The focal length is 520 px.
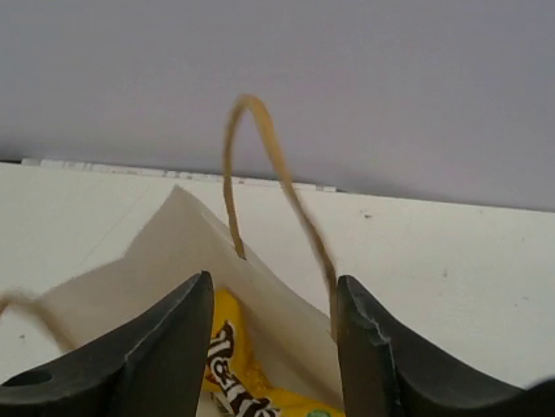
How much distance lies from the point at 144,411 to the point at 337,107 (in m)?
0.333

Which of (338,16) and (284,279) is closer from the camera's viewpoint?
(338,16)

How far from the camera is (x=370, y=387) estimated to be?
0.084m

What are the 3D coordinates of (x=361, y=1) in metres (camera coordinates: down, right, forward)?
(-0.123, 0.050, 0.311)

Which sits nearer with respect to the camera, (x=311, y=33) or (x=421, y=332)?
(x=311, y=33)

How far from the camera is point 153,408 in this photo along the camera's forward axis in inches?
3.47

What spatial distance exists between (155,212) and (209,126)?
97 millimetres

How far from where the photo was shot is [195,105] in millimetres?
420

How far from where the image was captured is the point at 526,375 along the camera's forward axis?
1.185 feet

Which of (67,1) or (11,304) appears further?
(11,304)

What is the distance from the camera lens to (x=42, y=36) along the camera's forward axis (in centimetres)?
38.5

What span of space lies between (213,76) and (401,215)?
0.194 m

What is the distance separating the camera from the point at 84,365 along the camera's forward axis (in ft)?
0.270

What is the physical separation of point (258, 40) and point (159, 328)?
0.284 meters

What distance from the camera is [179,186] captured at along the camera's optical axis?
487 mm

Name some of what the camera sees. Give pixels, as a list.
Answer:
- yellow candy packet (275, 415)
- bag (137, 262)

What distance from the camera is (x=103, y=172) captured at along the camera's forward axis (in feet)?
1.654

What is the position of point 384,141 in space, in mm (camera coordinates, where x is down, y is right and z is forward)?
(-53, 85, 409)
